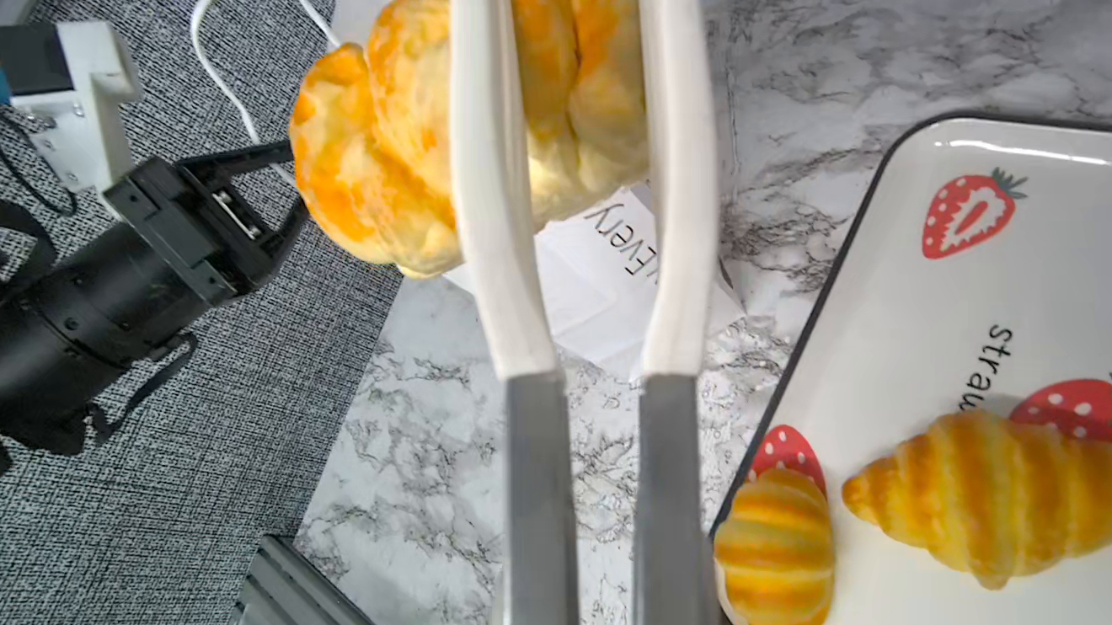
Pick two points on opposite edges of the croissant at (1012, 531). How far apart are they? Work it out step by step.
Actual span ≈ 7.9 cm
Opposite edges: (997, 589), (1041, 426)
Span in pixels = sqrt((1041 - 997)^2 + (589 - 426)^2) = 169 px
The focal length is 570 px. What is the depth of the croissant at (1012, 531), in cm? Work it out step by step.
Depth = focal length * actual span / span in pixels = 570 * 7.9 / 169 = 26.6 cm
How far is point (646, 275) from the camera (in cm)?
35.4
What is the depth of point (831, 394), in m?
0.377
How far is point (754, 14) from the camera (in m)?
0.533
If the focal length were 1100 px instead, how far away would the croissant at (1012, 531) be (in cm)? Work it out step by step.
Depth = focal length * actual span / span in pixels = 1100 * 7.9 / 169 = 51.4 cm
